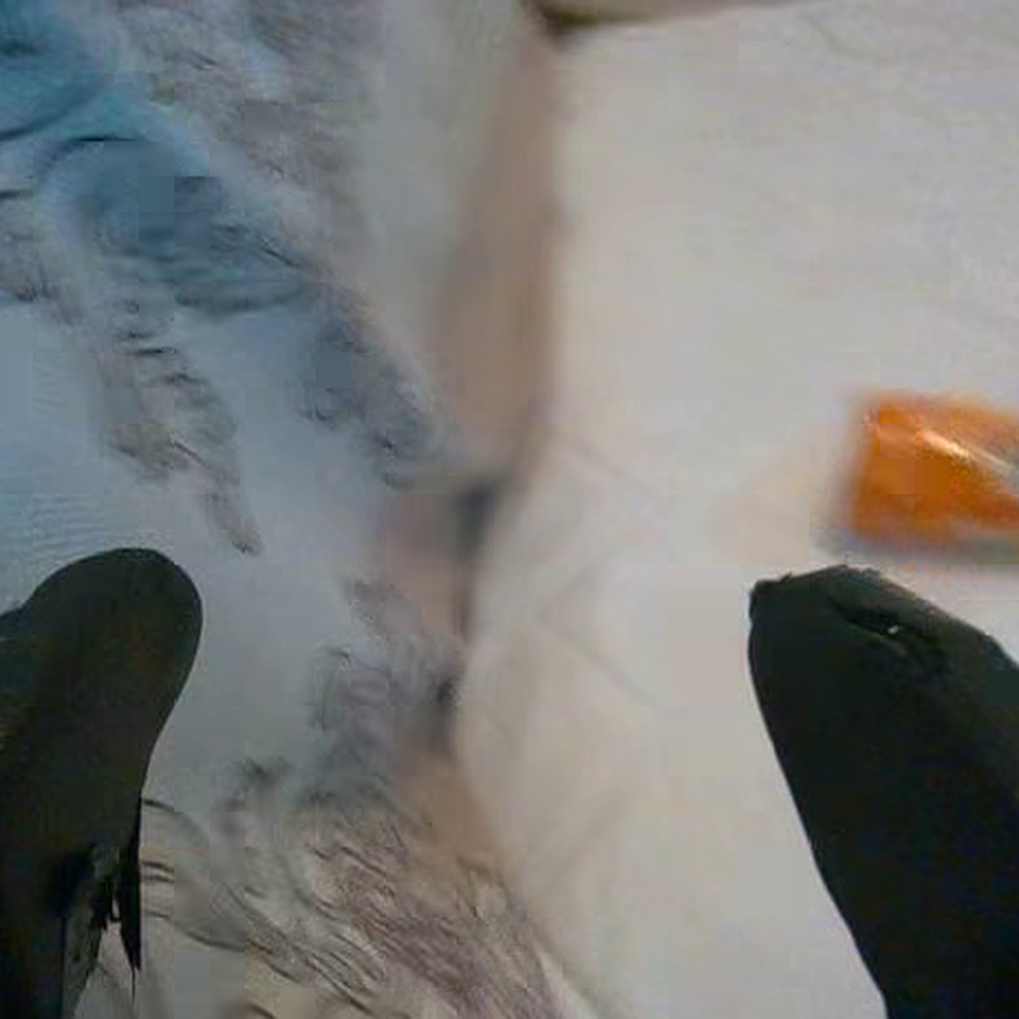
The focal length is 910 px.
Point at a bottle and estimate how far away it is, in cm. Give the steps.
Position in the image: (960, 466)
Edge pixels: (961, 558), (982, 403)
Size in the image = √((982 - 961)² + (558 - 403)²) = 156 px
Real size ≈ 6.1 cm
Distance = focal length × real size / size in the image = 910 × 6.1 / 156 = 35.6 cm
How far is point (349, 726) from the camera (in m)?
0.271
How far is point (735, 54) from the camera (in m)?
0.850
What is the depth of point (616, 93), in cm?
84.5
